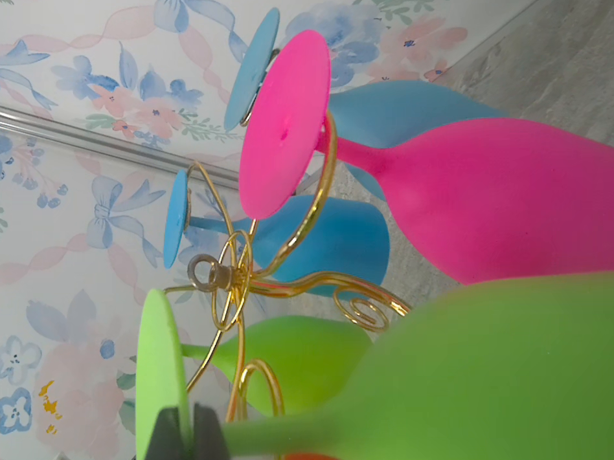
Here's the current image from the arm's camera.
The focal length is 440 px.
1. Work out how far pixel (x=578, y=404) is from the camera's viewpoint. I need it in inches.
5 in.
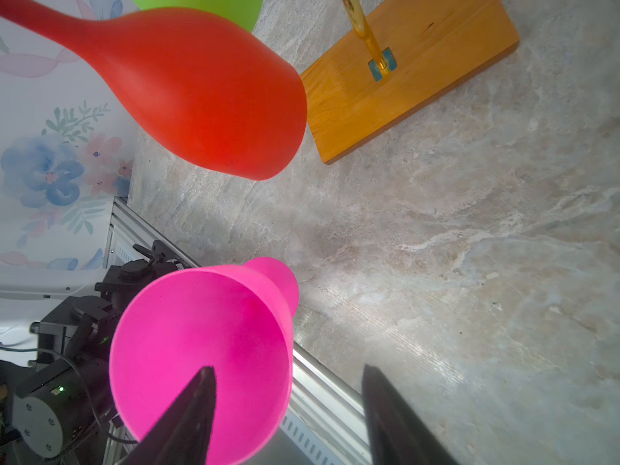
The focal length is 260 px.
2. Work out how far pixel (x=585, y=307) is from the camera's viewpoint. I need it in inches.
10 in.
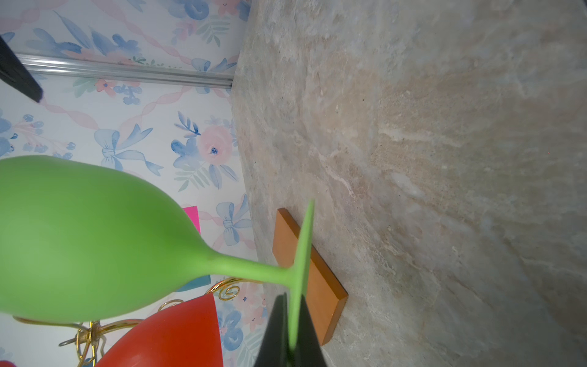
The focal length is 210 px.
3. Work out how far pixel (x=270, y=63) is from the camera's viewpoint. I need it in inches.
17 in.
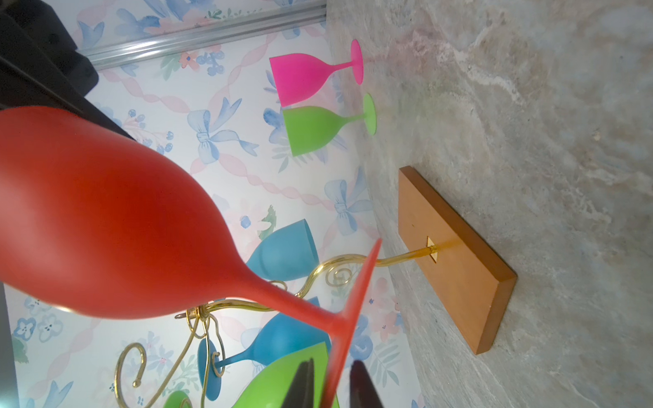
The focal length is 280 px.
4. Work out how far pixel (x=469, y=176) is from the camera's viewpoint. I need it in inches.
11 in.
